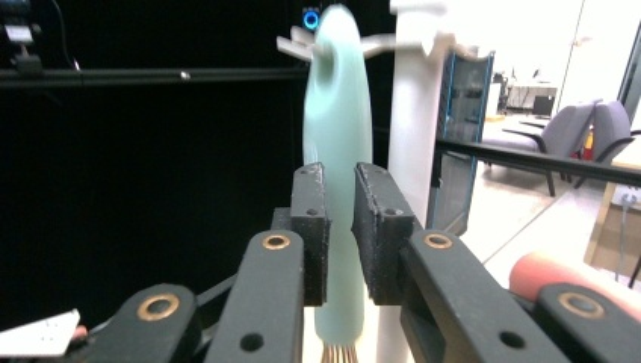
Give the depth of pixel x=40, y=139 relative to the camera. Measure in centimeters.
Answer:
85.5
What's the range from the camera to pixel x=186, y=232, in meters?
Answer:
1.169
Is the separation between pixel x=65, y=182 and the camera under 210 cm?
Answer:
Yes.
